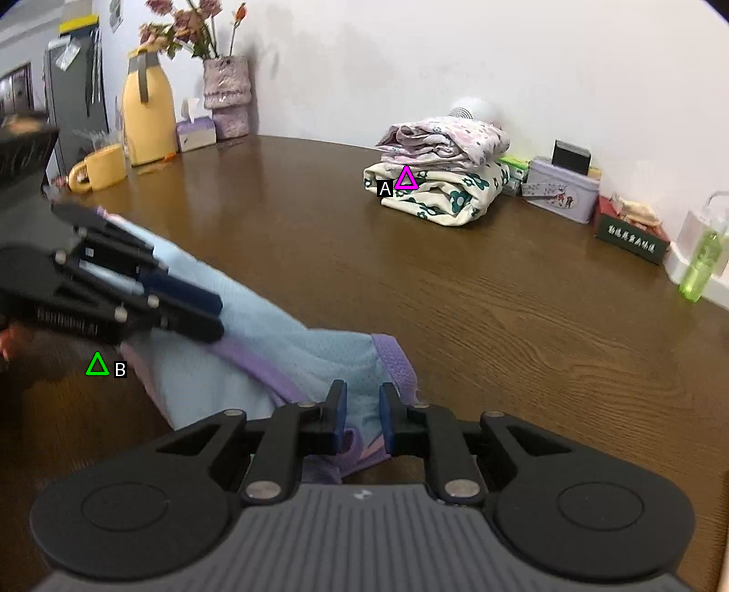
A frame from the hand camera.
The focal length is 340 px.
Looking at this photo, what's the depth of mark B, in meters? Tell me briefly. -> It's roughly 0.183 m from the lens.
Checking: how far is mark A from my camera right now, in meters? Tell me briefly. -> Looks like 0.359 m.
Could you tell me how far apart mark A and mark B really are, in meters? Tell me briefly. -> approx 0.346 m
